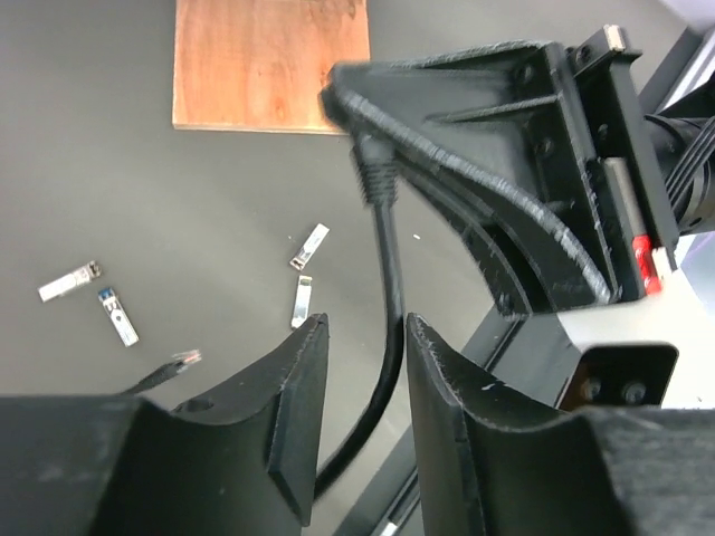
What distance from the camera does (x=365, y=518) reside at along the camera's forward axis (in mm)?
435

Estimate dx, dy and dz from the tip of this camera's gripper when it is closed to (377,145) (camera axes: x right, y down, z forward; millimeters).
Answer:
(4, -61, 1)

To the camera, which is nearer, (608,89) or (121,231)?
(608,89)

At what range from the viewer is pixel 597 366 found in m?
0.17

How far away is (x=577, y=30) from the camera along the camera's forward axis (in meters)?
0.61

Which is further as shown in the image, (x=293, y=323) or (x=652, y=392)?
(x=293, y=323)

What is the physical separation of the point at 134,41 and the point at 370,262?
36.1 cm

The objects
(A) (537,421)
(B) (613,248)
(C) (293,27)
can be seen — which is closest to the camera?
(A) (537,421)

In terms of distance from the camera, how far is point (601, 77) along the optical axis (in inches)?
5.97

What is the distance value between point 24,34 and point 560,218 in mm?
576

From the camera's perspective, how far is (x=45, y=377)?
402mm

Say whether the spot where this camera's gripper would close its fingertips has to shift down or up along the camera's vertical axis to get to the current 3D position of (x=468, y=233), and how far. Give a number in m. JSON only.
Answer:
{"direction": "up", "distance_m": 0.033}

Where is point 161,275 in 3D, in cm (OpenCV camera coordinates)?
(-20.4, 0.7, 44.0)

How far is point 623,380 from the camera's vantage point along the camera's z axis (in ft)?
0.53

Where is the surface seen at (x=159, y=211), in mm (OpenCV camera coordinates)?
(-212, -59, 452)

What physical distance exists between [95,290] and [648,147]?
0.46 m

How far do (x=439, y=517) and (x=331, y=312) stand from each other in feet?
1.29

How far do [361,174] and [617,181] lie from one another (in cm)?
8.6

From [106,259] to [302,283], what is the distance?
7.71 inches

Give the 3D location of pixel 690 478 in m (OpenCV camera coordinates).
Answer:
(0.023, 0.015, 0.030)

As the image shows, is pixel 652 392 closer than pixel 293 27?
Yes

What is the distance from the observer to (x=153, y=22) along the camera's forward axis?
0.49 m

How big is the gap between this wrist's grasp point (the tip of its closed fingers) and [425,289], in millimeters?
350

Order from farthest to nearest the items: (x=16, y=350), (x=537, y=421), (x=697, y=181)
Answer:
(x=16, y=350)
(x=697, y=181)
(x=537, y=421)

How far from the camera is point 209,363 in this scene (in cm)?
43.3

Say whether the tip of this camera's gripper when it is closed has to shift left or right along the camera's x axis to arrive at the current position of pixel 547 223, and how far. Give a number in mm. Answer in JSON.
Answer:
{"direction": "right", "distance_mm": 61}

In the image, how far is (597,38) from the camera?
0.15 meters
